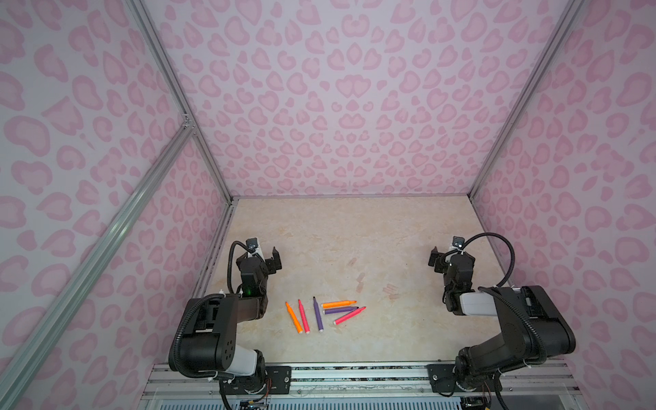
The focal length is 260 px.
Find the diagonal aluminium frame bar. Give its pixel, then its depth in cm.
(91, 269), 54.8 cm
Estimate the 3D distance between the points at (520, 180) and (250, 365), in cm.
108.2
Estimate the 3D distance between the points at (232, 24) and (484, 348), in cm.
110.1
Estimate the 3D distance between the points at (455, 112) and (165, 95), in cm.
100.9
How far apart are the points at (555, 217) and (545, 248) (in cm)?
10.9
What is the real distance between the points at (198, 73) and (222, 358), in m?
0.867
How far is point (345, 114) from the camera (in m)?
0.966
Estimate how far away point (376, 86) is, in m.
0.891
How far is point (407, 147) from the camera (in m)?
1.070
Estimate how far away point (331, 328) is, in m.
0.846
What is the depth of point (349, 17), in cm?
74.7
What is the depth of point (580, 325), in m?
0.733
